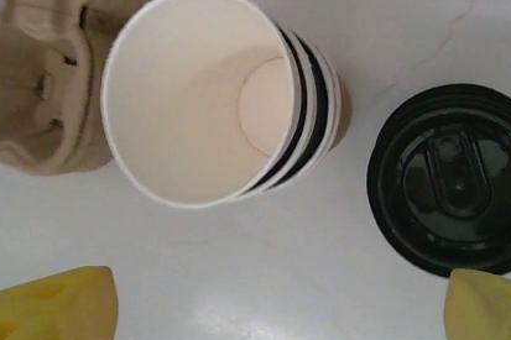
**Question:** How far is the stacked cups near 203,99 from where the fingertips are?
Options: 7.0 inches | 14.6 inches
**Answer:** 7.0 inches

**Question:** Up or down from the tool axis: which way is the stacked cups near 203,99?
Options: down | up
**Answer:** down

